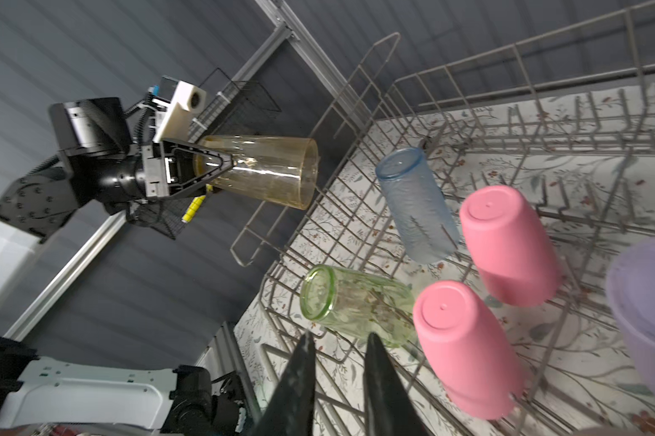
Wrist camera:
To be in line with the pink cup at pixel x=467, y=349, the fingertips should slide 4.3 in right.
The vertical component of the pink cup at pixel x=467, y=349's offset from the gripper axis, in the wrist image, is 5.1 in down.
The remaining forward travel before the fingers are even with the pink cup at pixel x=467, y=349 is 3.5 in.
